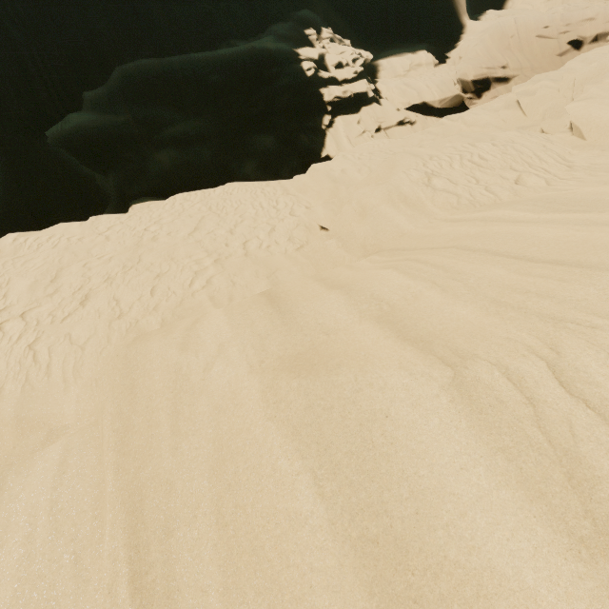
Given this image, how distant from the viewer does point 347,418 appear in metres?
1.81

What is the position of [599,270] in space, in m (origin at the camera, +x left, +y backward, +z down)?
(-2.38, -2.46, -0.27)

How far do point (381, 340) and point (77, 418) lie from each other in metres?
5.35

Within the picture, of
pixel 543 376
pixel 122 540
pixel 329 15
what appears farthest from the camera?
pixel 329 15

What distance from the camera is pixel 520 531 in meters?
1.38

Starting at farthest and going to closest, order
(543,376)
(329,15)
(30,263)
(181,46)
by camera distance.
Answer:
(329,15), (181,46), (30,263), (543,376)

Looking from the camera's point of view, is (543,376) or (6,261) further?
(6,261)

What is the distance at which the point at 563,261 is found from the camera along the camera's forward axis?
2.77m

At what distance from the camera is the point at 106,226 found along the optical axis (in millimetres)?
10406

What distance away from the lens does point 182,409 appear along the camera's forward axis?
2.47 meters

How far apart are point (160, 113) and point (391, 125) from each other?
13.4 metres

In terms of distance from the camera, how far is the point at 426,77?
67.7 feet

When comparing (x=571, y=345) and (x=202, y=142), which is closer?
(x=571, y=345)

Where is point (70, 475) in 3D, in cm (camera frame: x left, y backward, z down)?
(210, -274, 154)

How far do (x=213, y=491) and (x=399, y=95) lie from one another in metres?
24.0

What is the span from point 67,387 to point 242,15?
23.3m

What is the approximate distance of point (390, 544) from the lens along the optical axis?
1.47 meters

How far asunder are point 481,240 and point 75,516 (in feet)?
16.2

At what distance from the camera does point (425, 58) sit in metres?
21.7

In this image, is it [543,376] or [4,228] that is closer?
[543,376]

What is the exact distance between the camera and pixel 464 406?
1716 millimetres

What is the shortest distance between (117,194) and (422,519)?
715 inches

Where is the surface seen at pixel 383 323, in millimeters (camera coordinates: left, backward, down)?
(-654, -2506, 153)
